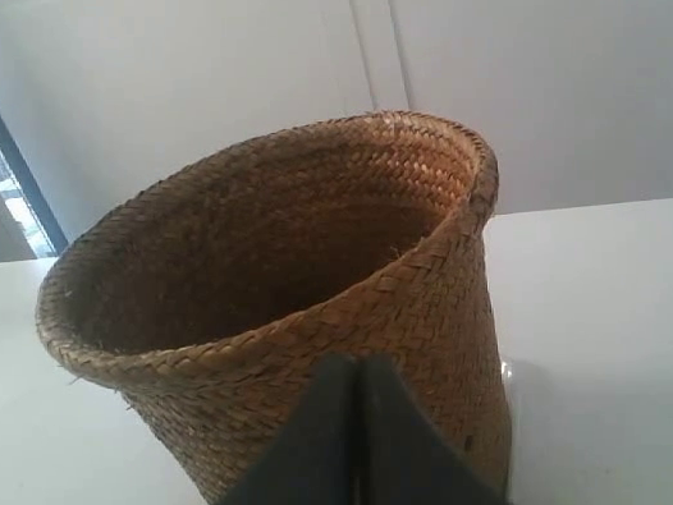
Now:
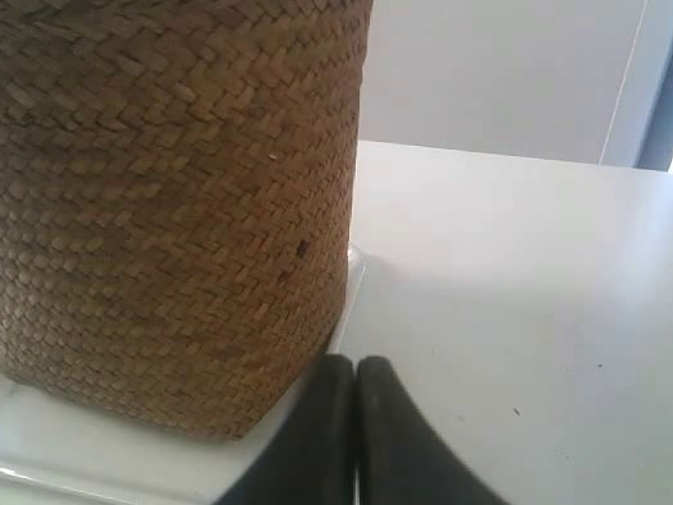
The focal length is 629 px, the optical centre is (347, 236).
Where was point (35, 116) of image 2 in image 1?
[248, 425]
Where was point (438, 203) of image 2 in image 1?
[575, 285]
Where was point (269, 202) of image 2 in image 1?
[434, 424]
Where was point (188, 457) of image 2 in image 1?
out of view
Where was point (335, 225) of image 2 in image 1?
[491, 400]
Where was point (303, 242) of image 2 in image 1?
[468, 437]
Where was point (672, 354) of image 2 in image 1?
out of view
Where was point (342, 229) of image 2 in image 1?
[496, 394]
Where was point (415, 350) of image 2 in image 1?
[590, 476]
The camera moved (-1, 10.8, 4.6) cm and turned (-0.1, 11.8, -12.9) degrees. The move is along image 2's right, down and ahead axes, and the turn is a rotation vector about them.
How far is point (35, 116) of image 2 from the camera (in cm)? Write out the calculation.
Same point in image 1: (248, 425)
Lens distortion: small
Corrected for the turn = (248, 425) rotated by (0.1, -11.8, 12.9) degrees = (67, 392)
Shift in y = 392 − 116 = 276 px
Pixels from centre = 392 − 236 = 156 px
Depth = (focal length × move down − pixels from centre × move ahead) / shift = (629 × 10.8 − 156 × 4.6) / 276 = (6793.2 − 717.6) / 276 = 6075.6 / 276 = 22.0 cm
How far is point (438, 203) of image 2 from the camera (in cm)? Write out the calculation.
Same point in image 1: (575, 285)
Lens distortion: small
Corrected for the turn = (575, 285) rotated by (0.1, -11.8, 12.9) degrees = (422, 315)
Shift in y = 315 − 203 = 112 px
Pixels from centre = 315 − 236 = 79 px
Depth = (focal length × move down − pixels from centre × move ahead) / shift = (629 × 10.8 − 79 × 4.6) / 112 = (6793.2 − 363.4) / 112 = 6429.8 / 112 = 57.4 cm
